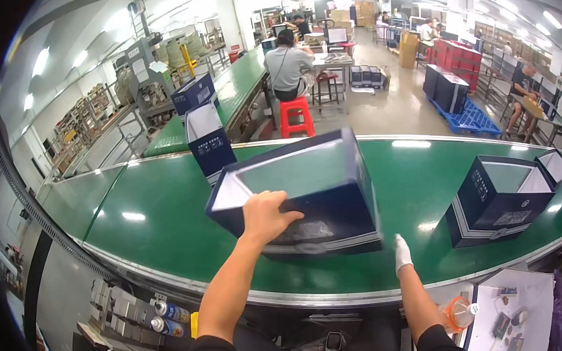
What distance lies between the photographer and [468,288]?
39.6cm

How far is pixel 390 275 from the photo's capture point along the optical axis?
64.3cm

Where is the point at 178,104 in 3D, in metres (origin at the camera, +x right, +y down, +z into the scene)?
(-0.761, -0.516, 1.348)

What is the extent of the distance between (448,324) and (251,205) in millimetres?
558

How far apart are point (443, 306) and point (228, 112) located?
5.631 ft

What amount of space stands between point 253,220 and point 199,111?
849 mm

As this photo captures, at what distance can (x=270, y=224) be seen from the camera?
0.37 m

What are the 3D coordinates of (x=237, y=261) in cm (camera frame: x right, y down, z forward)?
(-7.9, 14.8, 34.2)

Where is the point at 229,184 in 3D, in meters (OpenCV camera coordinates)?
(-0.155, 0.025, 0.618)

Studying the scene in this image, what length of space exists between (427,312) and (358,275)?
0.40m

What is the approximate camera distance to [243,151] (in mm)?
1280

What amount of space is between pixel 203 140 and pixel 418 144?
1059 mm

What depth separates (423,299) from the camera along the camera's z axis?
1.135 feet

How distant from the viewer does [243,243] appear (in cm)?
36.0

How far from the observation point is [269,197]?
0.38 meters

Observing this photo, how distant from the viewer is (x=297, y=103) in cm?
213.9

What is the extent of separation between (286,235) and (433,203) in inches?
25.12

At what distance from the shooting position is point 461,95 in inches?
69.94
